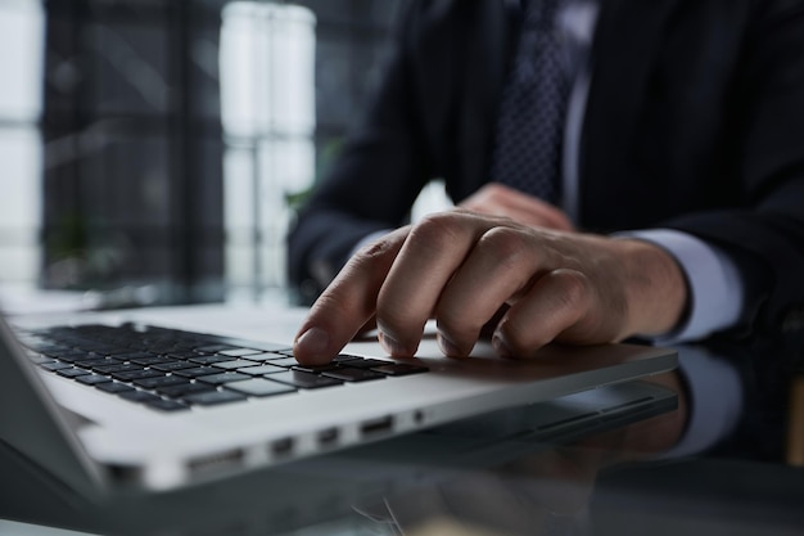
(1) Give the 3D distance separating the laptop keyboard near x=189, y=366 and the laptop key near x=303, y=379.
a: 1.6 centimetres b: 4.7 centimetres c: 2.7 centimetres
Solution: b
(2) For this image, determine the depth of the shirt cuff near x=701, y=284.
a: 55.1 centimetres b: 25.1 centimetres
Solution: a
